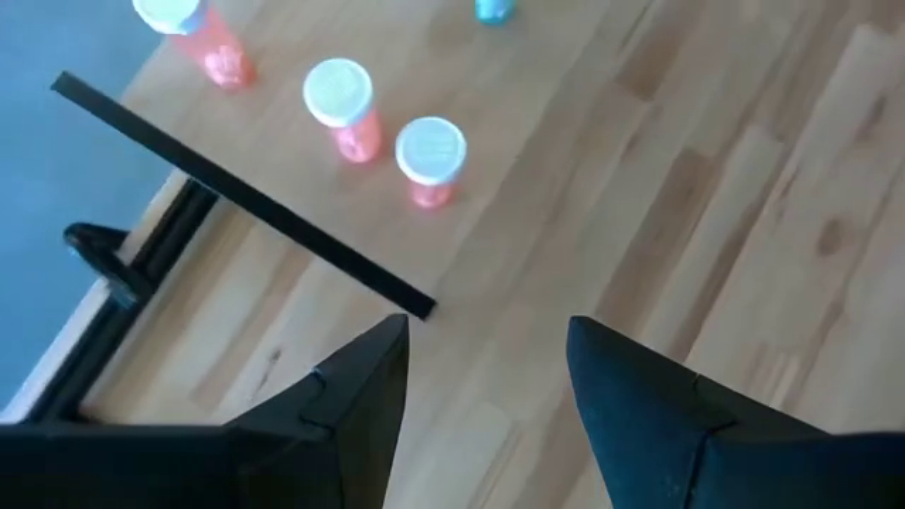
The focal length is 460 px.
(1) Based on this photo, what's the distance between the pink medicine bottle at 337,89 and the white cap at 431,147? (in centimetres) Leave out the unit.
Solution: 4.4
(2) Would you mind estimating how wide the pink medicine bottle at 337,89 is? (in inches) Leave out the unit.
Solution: 0.9
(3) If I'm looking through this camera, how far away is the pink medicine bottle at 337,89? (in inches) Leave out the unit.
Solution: 7.1
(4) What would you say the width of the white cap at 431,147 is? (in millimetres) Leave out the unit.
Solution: 27
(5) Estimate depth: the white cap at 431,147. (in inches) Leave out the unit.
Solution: 7.1
